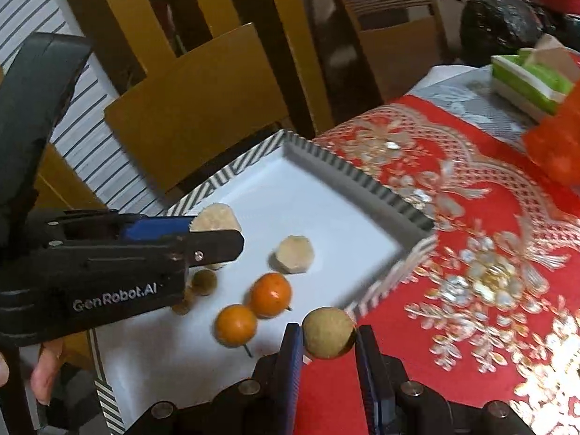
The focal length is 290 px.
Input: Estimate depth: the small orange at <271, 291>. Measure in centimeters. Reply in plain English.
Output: The small orange at <271, 291> sits 21.5 cm from the camera.
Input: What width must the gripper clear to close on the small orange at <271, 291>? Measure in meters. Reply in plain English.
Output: A gripper closing on the small orange at <271, 291> needs an opening of about 0.035 m.
